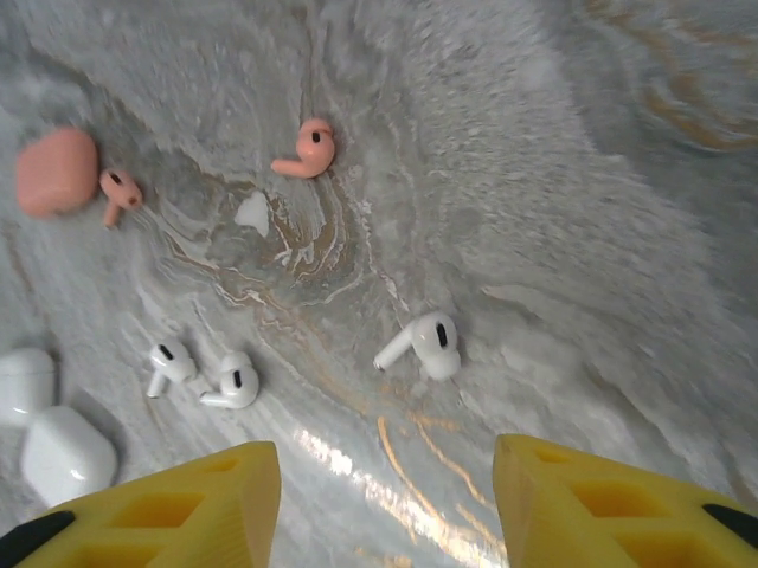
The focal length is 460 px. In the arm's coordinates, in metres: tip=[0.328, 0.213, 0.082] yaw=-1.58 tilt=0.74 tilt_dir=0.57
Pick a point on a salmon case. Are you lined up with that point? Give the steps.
Salmon case: pixel (56, 172)
Spot straight below the gripper: (477, 416)
Offset right in the picture ≈ -0.223 m
Offset up in the picture ≈ 0.121 m
Picture right, in the arm's axes = (cos(yaw), sin(yaw)) = (cos(-1.58), sin(-1.58)) = (-0.009, -1.000)
Picture up, in the arm's axes = (-sin(yaw), cos(yaw)) = (1.000, -0.009)
Move = offset right * picture right + offset up * picture up = -0.223 * (-0.009, -1.000) + 0.121 * (1.000, -0.009) = (0.123, 0.222) m
Target = tip + move = (0.328, 0.213) + (0.123, 0.222) = (0.451, 0.435) m
Distance to move = sqrt(0.123^2 + 0.222^2) = 0.254 m
Lined up (within 0.02 m)? 0.254 >= 0.02, so no
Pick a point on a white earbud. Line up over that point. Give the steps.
White earbud: pixel (426, 346)
Spot straight below the gripper: (477, 416)
Offset right in the picture ≈ -0.011 m
Offset up in the picture ≈ 0.023 m
Picture right, in the arm's axes = (cos(yaw), sin(yaw)) = (cos(-1.58), sin(-1.58)) = (-0.009, -1.000)
Picture up, in the arm's axes = (-sin(yaw), cos(yaw)) = (1.000, -0.009)
Move = offset right * picture right + offset up * picture up = -0.011 * (-0.009, -1.000) + 0.023 * (1.000, -0.009) = (0.023, 0.011) m
Target = tip + move = (0.328, 0.213) + (0.023, 0.011) = (0.351, 0.224) m
Distance to move = sqrt(0.023^2 + 0.011^2) = 0.025 m
Lined up before the move (within 0.02 m)? 0.025 >= 0.02, so no
